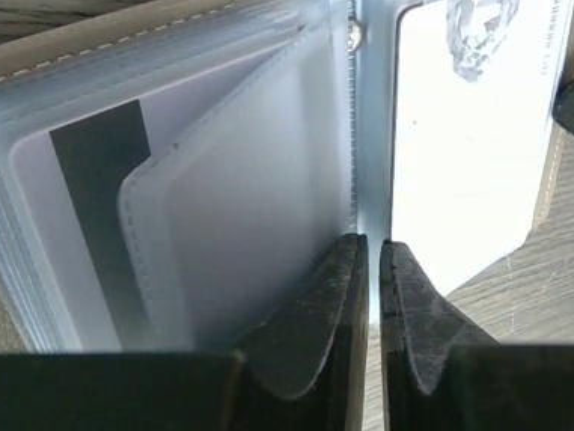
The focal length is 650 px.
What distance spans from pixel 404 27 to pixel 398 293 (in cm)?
5.0

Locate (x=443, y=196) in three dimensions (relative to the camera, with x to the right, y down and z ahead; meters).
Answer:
(0.038, -0.005, 0.154)

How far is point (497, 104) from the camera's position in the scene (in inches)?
5.88

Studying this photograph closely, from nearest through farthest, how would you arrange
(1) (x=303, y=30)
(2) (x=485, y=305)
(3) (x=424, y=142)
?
(1) (x=303, y=30) < (3) (x=424, y=142) < (2) (x=485, y=305)

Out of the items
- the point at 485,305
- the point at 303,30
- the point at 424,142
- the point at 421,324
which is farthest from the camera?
the point at 485,305

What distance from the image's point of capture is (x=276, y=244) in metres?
0.125

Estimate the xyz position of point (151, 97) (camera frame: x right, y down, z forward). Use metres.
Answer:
(-0.019, -0.017, 0.098)

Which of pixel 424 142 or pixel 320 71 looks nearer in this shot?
pixel 320 71

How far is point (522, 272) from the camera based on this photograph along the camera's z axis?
22.6 centimetres

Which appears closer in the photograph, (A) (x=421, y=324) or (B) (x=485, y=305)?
(A) (x=421, y=324)

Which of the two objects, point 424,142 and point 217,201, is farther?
point 424,142

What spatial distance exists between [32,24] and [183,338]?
2.20 inches

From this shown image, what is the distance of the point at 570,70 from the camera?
16.8 centimetres

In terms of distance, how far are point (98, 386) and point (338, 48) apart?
9.4 centimetres

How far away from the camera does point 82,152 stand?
0.095 metres

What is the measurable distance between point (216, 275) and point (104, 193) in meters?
0.027

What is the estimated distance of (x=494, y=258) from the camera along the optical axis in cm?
19.4

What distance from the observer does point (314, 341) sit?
0.286ft

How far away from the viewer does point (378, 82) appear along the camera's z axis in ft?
0.410

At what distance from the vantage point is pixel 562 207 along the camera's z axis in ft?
0.713

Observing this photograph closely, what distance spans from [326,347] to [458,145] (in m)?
0.079

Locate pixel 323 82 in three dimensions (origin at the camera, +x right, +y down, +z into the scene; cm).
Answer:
(0.7, -2.5, 11.9)
